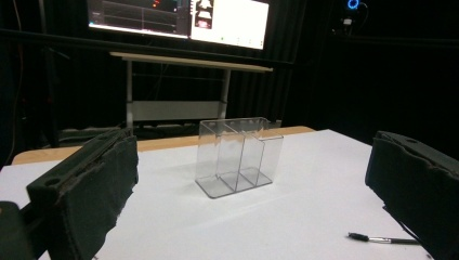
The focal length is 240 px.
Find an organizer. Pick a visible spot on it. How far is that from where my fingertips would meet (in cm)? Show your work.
Where the fingertips would meet: at (249, 145), depth ≈ 11.4 cm
Organizer: at (239, 147), depth ≈ 33.8 cm
Forward = object depth - fingertip depth = 33.8 - 11.4 = 22.4 cm
Right of the fingertips ≈ 0.5 cm
Down from the fingertips ≈ 1.8 cm
Distance = sqrt(forward^2 + right^2 + down^2) = sqrt(22.4^2 + 0.5^2 + 1.8^2) = 22.5 cm
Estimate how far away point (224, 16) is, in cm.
167.9
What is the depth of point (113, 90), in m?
2.028
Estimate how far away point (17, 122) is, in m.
1.154
